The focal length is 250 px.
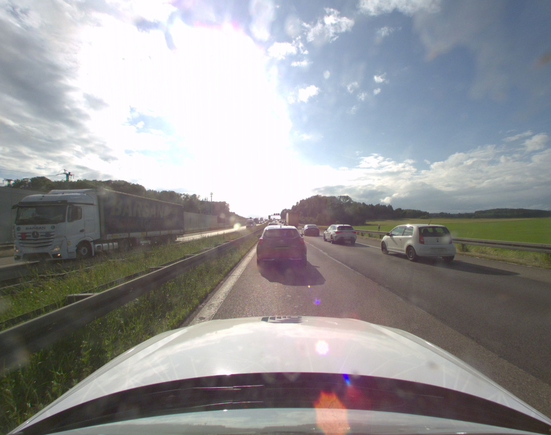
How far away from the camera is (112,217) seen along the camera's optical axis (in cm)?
1592

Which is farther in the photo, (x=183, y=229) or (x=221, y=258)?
(x=183, y=229)

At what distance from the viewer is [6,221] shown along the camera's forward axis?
23.2 metres

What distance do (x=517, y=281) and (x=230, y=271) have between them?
25.7 feet

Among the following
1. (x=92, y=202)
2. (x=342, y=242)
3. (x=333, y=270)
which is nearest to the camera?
(x=333, y=270)

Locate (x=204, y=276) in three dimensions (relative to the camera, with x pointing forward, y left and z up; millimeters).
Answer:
(6369, 1820, -1493)

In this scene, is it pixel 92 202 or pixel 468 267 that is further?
pixel 92 202

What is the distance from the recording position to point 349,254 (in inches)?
469

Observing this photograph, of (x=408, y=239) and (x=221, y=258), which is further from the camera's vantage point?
(x=408, y=239)

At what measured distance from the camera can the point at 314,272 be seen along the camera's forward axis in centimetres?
777

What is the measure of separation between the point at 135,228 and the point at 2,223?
15.4 m

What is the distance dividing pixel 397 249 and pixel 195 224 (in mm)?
74213

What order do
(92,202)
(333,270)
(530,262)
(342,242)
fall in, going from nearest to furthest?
(333,270) < (530,262) < (92,202) < (342,242)

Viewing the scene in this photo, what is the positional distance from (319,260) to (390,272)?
3.21m

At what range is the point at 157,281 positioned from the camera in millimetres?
4431

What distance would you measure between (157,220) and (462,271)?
2164 cm

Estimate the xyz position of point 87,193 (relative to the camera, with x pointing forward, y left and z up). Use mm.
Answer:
(16511, 12371, 1530)

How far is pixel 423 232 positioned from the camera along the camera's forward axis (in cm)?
949

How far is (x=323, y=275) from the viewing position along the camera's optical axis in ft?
23.4

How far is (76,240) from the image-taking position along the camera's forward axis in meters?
13.7

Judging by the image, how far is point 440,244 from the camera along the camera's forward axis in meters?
9.16

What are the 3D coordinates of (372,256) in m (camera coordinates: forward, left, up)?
(11.18, -4.42, -1.74)

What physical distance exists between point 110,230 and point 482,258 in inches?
775
